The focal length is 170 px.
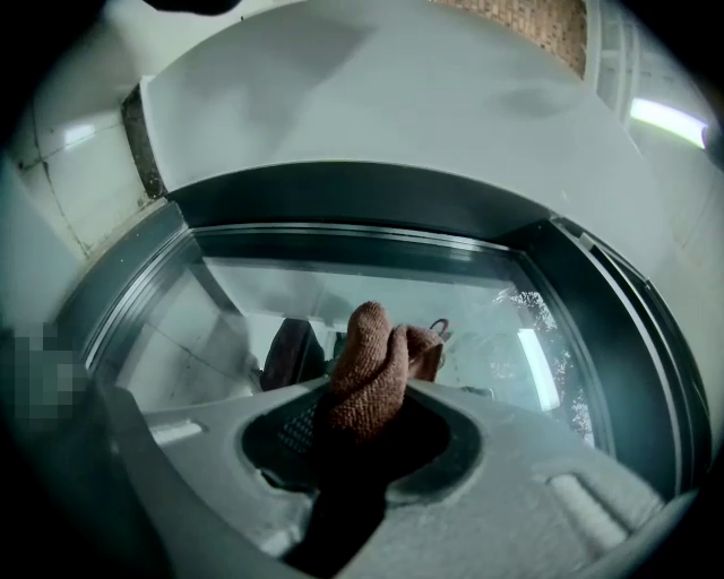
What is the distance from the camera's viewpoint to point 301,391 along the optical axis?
77 millimetres

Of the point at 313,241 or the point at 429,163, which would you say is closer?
the point at 429,163

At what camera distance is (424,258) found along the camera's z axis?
0.33m

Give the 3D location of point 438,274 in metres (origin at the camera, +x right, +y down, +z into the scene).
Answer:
(0.163, -0.030, 0.353)

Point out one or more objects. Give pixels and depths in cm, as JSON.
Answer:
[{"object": "reddish-brown knitted cloth", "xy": [372, 368], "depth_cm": 7.9}]

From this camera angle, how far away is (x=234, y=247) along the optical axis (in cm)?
34.3

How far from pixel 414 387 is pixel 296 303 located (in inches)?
19.89

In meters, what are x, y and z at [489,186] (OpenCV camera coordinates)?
(0.197, -0.160, 0.209)

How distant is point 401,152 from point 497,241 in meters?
0.24

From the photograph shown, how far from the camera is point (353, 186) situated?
0.25 meters

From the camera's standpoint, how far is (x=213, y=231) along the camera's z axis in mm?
307

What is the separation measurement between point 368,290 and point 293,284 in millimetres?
201

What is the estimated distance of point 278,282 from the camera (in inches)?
17.34

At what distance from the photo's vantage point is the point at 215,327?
1.949 feet

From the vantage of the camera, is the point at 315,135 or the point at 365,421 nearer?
the point at 365,421

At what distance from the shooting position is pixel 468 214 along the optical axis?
0.25m

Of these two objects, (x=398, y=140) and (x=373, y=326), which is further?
(x=398, y=140)

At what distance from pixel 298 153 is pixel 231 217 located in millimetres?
193
